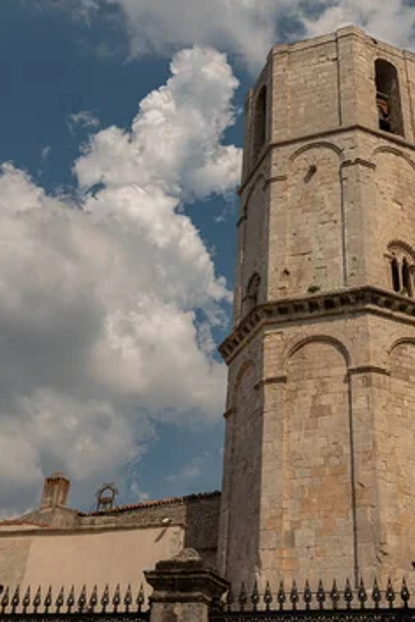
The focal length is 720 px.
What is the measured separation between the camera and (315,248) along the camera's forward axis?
55.1ft

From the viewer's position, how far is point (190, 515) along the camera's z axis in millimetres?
19377

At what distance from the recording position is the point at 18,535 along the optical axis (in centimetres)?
2005

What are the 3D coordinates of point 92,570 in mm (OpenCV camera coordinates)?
(-2830, 6426, 18748)

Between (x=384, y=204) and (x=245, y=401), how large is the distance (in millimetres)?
5860

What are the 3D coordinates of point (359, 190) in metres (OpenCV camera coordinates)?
(3.66, -2.90, 16.96)

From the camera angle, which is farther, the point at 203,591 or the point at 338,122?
the point at 338,122

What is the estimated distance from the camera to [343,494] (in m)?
13.7

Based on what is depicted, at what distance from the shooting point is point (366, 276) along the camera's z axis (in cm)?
1575

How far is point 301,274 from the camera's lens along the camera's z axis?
1668 centimetres

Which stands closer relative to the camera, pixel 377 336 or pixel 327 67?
pixel 377 336

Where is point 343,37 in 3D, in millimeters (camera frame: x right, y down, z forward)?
(3853, -7748, 19683)

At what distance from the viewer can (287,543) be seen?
13.7 meters

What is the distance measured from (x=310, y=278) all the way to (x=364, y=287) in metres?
1.60

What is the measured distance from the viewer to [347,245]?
16436 mm

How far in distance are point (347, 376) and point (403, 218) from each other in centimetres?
504

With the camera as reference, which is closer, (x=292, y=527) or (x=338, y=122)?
(x=292, y=527)

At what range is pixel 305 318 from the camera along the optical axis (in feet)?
51.8

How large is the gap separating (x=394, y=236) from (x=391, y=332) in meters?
2.91

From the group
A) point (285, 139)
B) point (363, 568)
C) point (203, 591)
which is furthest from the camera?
point (285, 139)

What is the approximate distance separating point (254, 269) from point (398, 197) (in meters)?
4.09

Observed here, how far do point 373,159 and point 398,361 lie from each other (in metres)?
5.57

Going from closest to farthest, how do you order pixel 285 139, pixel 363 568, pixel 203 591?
pixel 203 591 < pixel 363 568 < pixel 285 139
